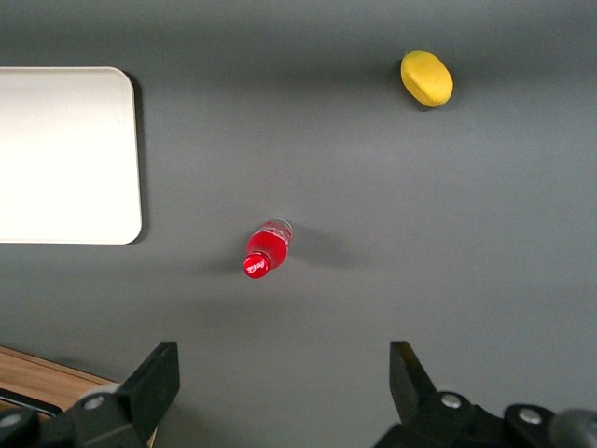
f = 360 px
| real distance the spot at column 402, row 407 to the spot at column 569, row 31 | 62.2 centimeters |
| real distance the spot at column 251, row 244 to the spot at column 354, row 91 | 27.6 centimeters |
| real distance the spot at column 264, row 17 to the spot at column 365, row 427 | 67.6 centimeters |
